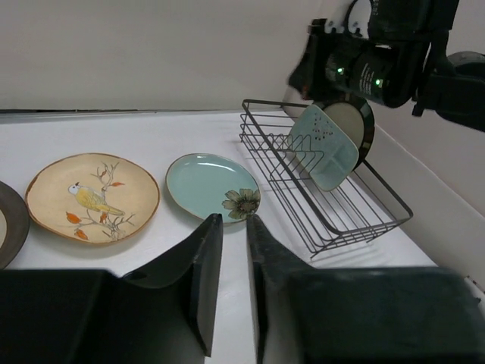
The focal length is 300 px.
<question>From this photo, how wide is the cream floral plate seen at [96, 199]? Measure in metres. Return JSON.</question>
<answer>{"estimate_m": 0.19}</answer>
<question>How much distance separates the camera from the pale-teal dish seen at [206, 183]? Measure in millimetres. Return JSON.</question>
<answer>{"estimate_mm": 617}</answer>
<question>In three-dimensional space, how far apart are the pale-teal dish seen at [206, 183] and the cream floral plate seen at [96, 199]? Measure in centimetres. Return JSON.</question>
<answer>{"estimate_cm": 21}</answer>
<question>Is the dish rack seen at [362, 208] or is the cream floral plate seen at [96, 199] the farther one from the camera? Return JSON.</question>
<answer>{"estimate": "dish rack"}</answer>
